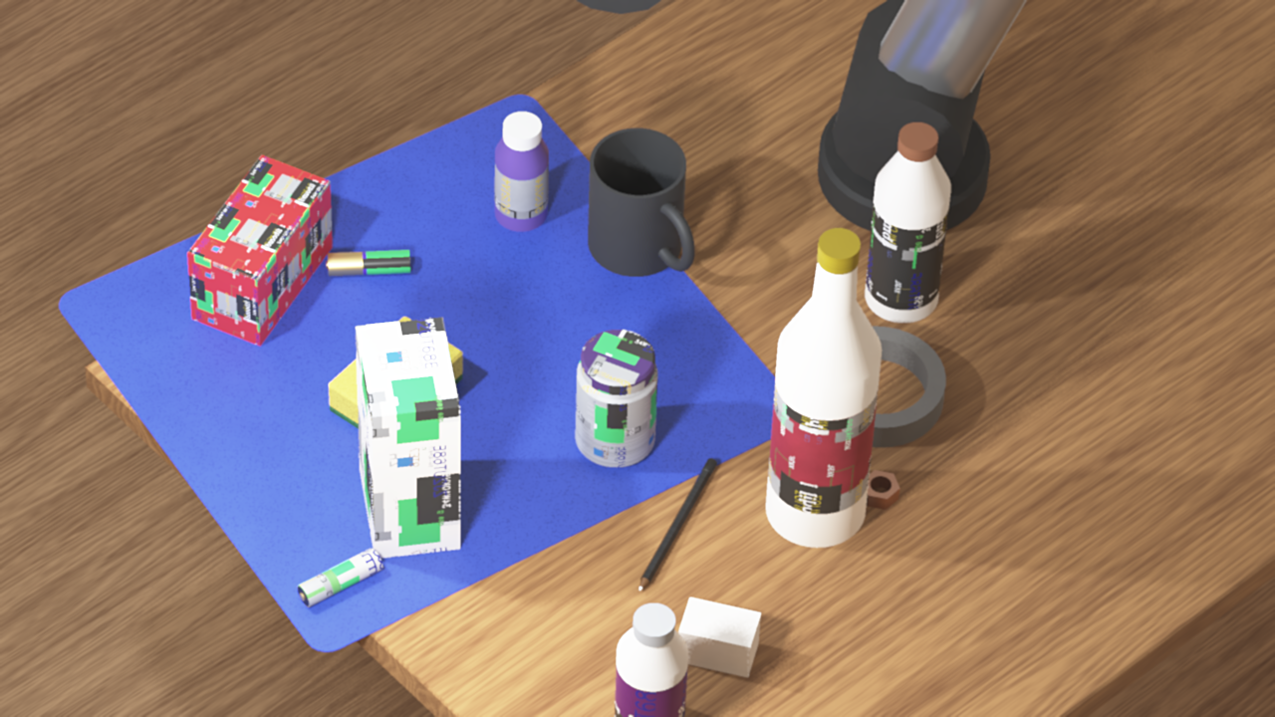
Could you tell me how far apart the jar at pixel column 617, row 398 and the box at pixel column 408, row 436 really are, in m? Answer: 0.19
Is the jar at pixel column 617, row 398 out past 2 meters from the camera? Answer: Yes
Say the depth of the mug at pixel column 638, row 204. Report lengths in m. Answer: 3.67
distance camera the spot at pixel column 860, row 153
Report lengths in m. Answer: 3.72
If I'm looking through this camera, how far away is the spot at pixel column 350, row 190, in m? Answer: 3.79
